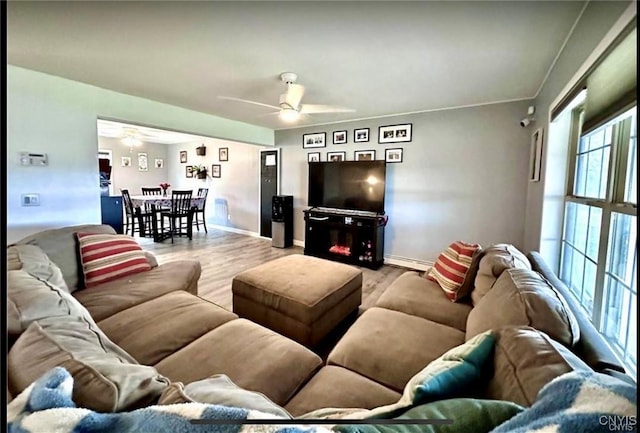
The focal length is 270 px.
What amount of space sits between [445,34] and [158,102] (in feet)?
9.82

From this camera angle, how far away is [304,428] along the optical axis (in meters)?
0.47

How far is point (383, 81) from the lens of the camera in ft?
7.82

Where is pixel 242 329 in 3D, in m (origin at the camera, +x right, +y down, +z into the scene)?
(-0.38, 0.55, 1.32)

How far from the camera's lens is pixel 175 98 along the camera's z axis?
116 inches

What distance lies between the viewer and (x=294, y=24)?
1523 millimetres

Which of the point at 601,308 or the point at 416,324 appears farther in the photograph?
the point at 416,324

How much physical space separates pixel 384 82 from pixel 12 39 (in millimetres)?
2477

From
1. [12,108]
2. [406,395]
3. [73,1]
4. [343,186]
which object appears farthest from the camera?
[343,186]

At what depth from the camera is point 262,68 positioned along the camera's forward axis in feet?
6.91

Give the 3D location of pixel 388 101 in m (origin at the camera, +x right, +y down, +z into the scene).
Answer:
(0.75, -1.26, 2.99)

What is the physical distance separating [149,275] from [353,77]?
220 cm

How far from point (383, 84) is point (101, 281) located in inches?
105

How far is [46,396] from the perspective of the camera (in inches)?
19.0

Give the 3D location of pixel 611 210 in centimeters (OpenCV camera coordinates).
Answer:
(122, -3, 114)

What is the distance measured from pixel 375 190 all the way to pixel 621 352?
300 centimetres

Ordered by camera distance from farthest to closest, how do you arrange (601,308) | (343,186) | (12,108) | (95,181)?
(343,186) > (95,181) > (12,108) > (601,308)

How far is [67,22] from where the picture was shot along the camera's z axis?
1.55 meters

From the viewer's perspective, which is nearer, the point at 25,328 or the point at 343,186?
the point at 25,328

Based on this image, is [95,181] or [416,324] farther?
[95,181]

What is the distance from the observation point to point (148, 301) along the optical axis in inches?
62.4

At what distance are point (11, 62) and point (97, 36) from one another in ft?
3.32

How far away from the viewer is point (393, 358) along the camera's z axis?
1.13 m
